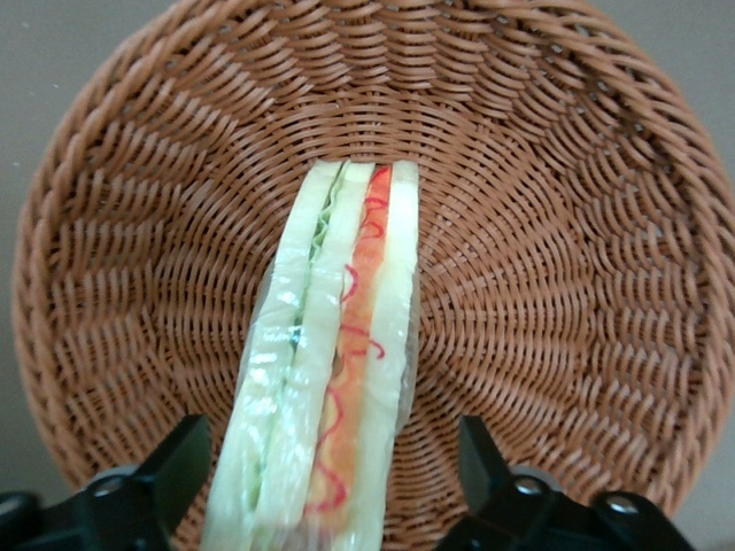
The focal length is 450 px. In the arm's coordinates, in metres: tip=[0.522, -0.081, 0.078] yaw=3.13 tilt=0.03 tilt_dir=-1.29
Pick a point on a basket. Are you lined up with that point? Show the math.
Basket: at (578, 324)
Where the gripper would land: (337, 423)
Error right in the picture ≈ 0.115 m
Error up in the picture ≈ 0.021 m
Picture right, in the arm's axes = (cos(yaw), sin(yaw)) = (cos(3.13), sin(3.13)) = (-1.000, 0.012)
Picture up, in the arm's axes = (-sin(yaw), cos(yaw)) = (-0.012, -1.000)
Move = error right · picture right + error up · picture up = 0.115 · (-1.000, 0.012) + 0.021 · (-0.012, -1.000) = (-0.115, -0.020) m
Goal = tip + move = (0.522, -0.081) + (-0.115, -0.020) = (0.407, -0.101) m
Length of the move = √((-0.115)² + (-0.020)²) = 0.117 m
Lined up (within 0.02 m)? 0.117 ≥ 0.02, so no
